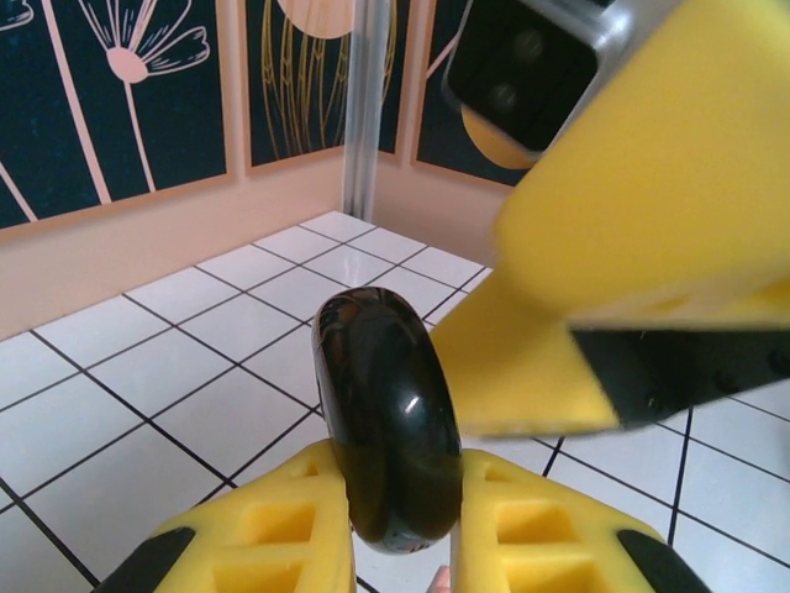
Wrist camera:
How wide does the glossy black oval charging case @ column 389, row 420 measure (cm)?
Approximately 2.0 cm.
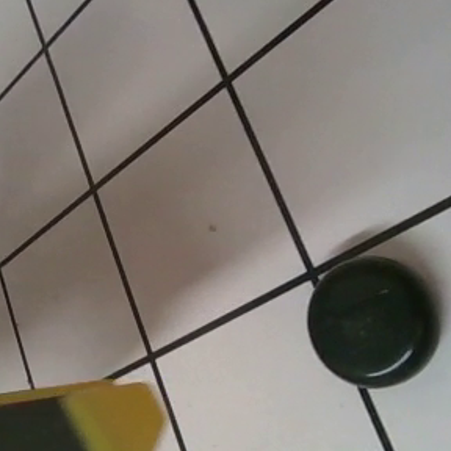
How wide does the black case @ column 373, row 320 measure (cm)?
Approximately 4.7 cm.
